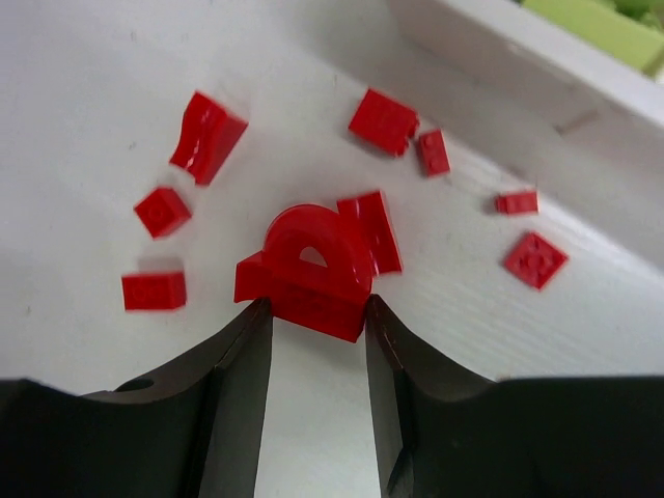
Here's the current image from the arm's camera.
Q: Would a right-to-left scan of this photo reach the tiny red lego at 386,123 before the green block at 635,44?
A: no
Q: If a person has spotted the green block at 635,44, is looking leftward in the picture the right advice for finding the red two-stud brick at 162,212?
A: yes
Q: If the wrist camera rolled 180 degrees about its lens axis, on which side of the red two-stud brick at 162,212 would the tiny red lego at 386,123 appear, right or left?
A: left
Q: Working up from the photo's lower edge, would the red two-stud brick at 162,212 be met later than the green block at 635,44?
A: no
